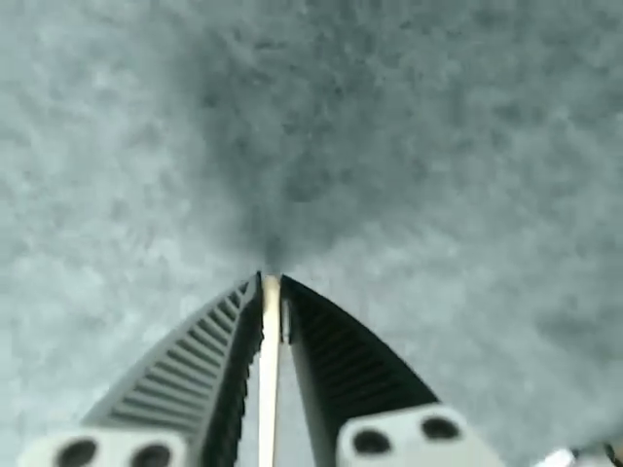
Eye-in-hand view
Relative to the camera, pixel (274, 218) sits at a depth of 12.6 cm.
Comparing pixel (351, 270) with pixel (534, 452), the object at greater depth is pixel (534, 452).
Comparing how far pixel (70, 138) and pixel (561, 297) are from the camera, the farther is pixel (561, 297).
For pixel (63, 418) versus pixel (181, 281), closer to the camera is pixel (181, 281).
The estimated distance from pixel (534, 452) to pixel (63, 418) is 19.4 cm.
